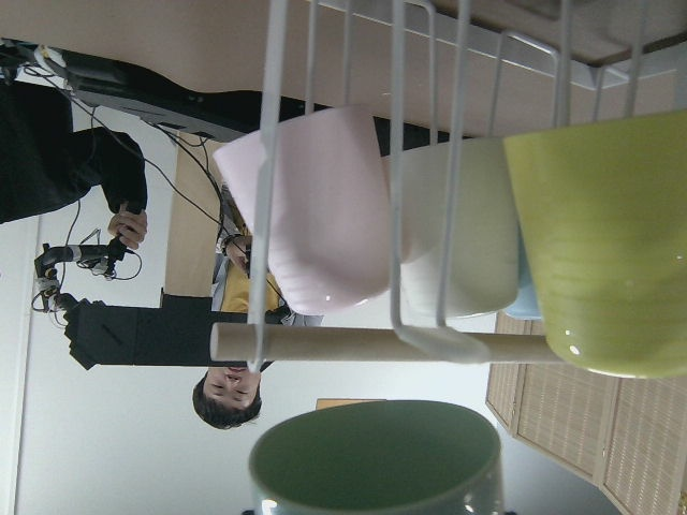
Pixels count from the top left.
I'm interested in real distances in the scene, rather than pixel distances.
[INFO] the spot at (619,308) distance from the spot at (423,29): 7.3in
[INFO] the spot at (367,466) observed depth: 6.7in
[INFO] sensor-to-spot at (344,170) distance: 8.5in
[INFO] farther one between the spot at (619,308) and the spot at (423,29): the spot at (423,29)
